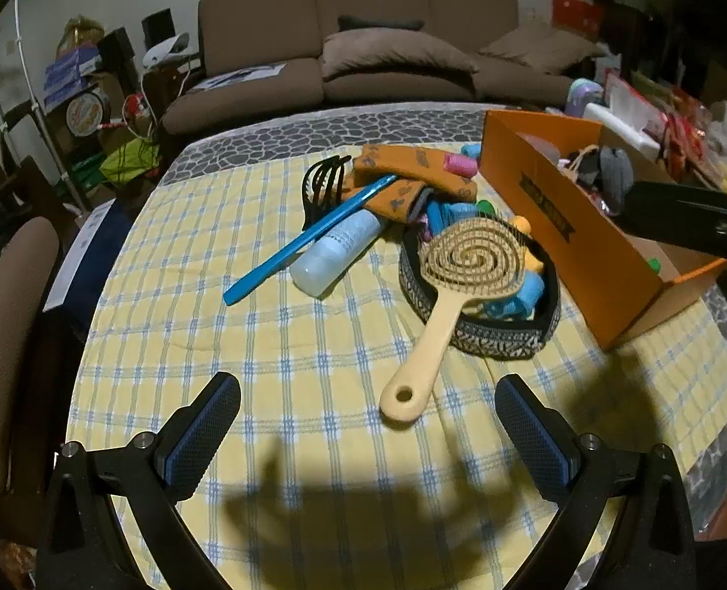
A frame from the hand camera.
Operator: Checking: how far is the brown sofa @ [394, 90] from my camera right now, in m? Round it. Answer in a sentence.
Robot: In camera coordinates, the brown sofa @ [394, 90] has a depth of 0.90 meters.
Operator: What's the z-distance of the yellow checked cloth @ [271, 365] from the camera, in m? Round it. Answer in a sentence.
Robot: In camera coordinates, the yellow checked cloth @ [271, 365] has a depth of 0.22 meters.
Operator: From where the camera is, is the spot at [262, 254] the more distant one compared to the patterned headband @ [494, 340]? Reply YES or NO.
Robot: YES.
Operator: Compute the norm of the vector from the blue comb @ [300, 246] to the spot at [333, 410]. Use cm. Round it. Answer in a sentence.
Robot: Taking depth into account, the blue comb @ [300, 246] and the spot at [333, 410] are 15 centimeters apart.
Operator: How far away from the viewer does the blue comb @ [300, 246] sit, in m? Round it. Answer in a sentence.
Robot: The distance from the camera to the blue comb @ [300, 246] is 0.27 meters.
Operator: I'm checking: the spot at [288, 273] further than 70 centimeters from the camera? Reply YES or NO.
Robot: NO.
